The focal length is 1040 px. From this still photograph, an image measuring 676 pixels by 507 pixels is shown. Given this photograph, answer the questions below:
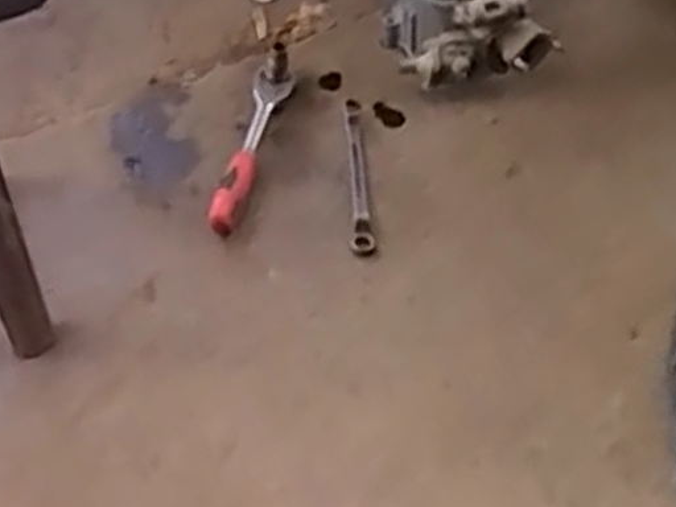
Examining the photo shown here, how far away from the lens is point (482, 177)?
0.990 m

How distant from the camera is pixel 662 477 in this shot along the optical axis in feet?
2.537

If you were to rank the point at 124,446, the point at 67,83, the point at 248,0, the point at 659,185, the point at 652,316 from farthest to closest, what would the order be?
the point at 248,0, the point at 67,83, the point at 659,185, the point at 652,316, the point at 124,446

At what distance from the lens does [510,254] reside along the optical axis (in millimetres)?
934

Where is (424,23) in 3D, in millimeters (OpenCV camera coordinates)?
(87, -235, 1071)

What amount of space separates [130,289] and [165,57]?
0.359 metres

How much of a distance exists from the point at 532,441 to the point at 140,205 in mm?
424

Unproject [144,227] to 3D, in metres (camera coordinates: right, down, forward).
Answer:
(-0.181, -0.024, 0.956)

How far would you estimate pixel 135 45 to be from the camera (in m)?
1.178

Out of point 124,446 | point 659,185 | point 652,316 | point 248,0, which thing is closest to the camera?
point 124,446

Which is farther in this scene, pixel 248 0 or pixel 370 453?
pixel 248 0

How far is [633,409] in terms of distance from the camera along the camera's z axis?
0.821m

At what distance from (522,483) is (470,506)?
0.043 meters

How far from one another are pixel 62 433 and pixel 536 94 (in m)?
0.569

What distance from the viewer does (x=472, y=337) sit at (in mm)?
871

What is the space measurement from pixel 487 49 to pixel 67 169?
1.436 feet

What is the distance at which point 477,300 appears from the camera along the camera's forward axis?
2.941 ft

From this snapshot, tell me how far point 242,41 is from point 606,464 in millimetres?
639

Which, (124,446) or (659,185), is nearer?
(124,446)

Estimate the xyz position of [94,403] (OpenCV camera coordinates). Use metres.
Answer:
(-0.196, 0.120, 0.818)

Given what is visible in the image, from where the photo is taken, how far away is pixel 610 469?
2.578 ft

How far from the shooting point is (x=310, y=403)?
82.3 cm

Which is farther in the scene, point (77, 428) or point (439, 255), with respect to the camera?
point (439, 255)
